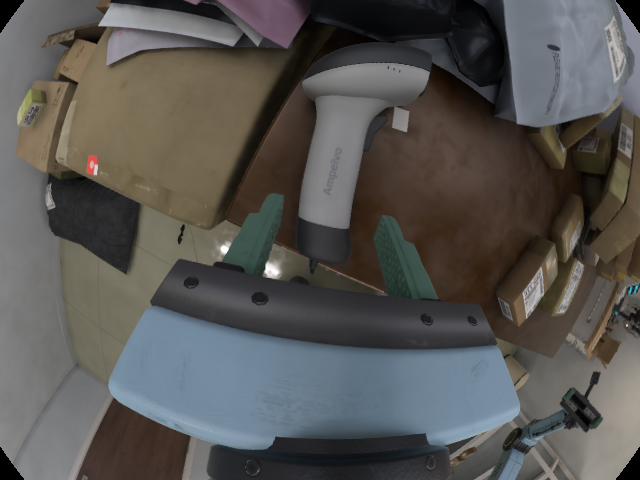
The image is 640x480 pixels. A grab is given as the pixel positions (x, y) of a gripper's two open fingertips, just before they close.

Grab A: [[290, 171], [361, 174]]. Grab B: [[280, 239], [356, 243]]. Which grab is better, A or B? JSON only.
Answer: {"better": "A", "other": "off_balance"}

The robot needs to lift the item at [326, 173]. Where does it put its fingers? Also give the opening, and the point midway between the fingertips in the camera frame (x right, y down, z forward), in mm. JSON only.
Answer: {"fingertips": [[294, 147], [374, 159]], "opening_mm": 67, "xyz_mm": [13, -71, 177]}

